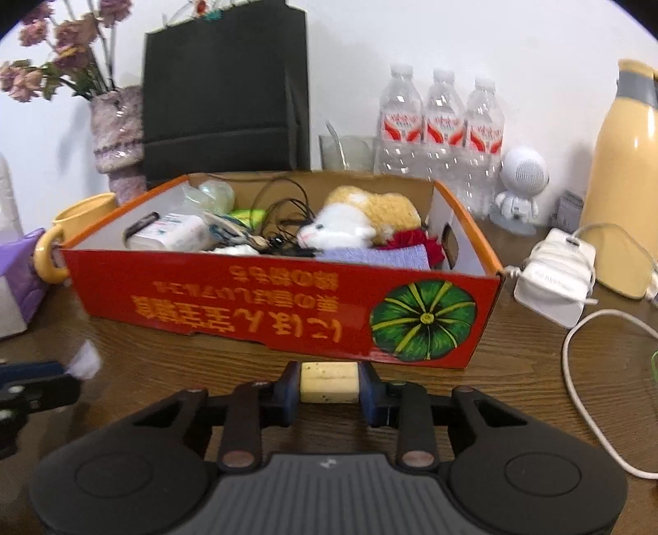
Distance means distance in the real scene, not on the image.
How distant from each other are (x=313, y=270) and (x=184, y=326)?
0.356ft

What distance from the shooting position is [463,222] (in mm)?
216

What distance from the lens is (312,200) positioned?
354mm

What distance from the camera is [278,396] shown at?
94mm

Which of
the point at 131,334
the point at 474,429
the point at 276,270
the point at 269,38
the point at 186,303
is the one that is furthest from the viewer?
the point at 269,38

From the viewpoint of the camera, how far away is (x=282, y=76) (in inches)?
11.76

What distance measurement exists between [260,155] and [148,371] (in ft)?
0.992

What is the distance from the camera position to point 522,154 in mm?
343

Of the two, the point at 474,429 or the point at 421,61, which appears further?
the point at 421,61

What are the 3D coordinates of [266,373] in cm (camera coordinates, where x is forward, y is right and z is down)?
(17.9, -3.8, 4.6)

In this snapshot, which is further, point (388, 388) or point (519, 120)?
point (519, 120)

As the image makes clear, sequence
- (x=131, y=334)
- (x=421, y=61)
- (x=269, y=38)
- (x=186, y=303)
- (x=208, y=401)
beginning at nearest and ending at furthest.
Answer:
(x=208, y=401)
(x=186, y=303)
(x=131, y=334)
(x=269, y=38)
(x=421, y=61)

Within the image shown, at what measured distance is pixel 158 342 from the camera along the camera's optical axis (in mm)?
198

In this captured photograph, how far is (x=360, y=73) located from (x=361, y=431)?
46.6 cm

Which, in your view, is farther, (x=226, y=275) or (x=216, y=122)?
(x=216, y=122)

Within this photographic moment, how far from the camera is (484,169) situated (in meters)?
0.380

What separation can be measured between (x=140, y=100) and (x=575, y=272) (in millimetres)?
645

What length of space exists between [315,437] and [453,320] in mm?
96

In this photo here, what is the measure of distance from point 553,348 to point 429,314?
0.131m

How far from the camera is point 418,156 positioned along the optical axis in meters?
0.386

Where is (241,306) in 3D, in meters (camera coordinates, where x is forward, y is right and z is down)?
(0.175, -0.052, 0.006)

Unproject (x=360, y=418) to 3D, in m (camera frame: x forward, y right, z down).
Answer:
(0.153, 0.017, 0.065)

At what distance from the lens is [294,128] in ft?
1.165
